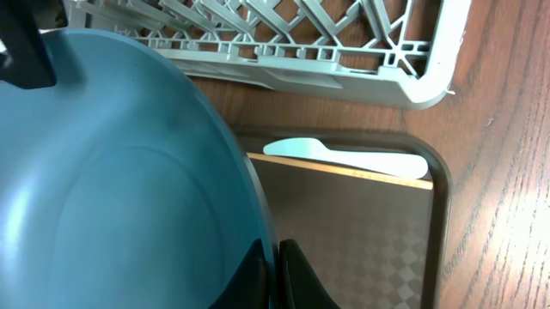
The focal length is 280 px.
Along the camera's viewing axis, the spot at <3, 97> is 13.4 cm out.
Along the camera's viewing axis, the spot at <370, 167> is 27.3 cm out.
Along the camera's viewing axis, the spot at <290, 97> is 31.9 cm out.
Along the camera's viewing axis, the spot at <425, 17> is 24.9 cm out.
